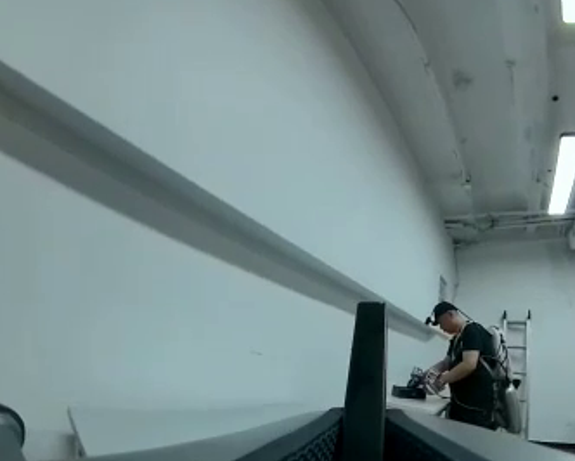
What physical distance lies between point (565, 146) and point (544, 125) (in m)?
0.56

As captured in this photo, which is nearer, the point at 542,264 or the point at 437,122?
the point at 437,122

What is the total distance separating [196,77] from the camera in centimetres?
94.3

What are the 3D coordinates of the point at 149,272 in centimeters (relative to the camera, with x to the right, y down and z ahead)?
(-45.9, 12.2, 87.3)

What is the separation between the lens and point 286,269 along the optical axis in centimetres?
130.1

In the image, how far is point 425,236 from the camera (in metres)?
2.50

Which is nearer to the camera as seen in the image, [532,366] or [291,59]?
[291,59]

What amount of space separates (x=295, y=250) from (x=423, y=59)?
159.6 cm

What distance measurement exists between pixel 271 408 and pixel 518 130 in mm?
2986

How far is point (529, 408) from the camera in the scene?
1.73 metres

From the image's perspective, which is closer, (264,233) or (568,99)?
(264,233)

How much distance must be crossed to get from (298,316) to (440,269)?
2.36m

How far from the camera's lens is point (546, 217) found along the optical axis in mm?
2373

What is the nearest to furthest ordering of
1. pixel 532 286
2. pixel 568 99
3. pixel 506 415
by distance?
pixel 506 415, pixel 568 99, pixel 532 286

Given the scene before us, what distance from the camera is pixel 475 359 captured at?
1.25 metres

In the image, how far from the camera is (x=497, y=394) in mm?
1123

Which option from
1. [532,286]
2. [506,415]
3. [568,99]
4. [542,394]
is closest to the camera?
[506,415]

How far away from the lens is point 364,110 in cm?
183.9

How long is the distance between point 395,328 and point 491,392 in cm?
101.8

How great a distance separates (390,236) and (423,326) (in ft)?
3.97

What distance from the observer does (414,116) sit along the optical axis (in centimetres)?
215.8

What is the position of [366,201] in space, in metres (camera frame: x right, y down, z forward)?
(0.494, -0.196, 1.666)

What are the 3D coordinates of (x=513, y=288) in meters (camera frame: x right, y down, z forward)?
(3.037, 0.677, 2.655)
